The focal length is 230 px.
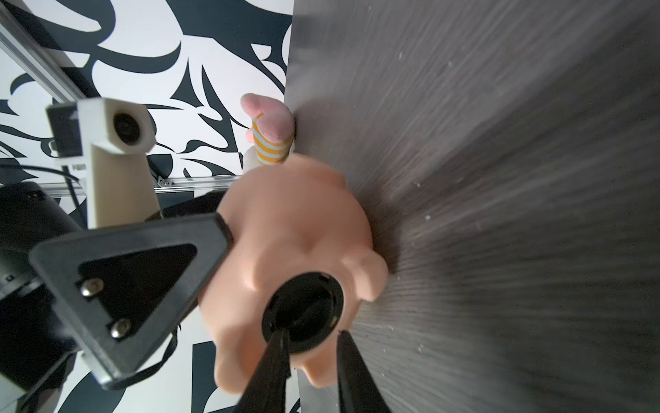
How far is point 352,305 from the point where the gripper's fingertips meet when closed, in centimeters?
2.1

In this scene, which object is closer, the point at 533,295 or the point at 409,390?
the point at 533,295

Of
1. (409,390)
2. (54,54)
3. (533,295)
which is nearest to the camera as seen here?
(533,295)

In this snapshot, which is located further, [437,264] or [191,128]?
[191,128]

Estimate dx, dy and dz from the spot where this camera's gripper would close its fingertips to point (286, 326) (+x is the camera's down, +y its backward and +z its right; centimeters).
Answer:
(-0.2, -0.6, -1.5)

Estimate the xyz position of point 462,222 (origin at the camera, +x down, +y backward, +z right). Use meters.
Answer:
(0.005, -0.083, 0.051)

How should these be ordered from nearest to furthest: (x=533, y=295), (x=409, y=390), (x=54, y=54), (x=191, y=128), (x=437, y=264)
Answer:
(x=533, y=295)
(x=437, y=264)
(x=409, y=390)
(x=54, y=54)
(x=191, y=128)

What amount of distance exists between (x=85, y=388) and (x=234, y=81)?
802mm

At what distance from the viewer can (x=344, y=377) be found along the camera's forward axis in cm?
7.1

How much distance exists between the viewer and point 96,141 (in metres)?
0.13

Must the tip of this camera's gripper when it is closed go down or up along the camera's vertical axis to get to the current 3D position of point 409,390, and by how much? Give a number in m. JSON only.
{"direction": "down", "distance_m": 0.039}

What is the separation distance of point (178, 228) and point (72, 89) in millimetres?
550

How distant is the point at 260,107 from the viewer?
36.1cm

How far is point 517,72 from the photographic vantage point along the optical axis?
62mm

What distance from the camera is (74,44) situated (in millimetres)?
375

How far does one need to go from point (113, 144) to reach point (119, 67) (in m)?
0.42

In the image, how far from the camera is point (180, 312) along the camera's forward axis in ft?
0.33

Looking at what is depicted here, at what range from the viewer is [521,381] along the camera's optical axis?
6.7 centimetres

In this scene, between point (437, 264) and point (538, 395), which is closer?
point (538, 395)

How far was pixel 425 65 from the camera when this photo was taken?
3.70 inches

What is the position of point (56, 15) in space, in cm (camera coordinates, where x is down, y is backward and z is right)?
(-26.3, -33.8, -38.5)

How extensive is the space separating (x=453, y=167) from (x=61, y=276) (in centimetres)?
15.6

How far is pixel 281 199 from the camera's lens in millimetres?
96

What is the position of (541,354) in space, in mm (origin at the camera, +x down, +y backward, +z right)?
(36, -62, 59)

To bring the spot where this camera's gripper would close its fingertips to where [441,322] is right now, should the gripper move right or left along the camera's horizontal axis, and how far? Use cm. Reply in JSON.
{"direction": "right", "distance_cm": 5.0}

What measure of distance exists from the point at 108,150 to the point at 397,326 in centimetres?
19.4

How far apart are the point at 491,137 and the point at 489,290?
0.148 ft
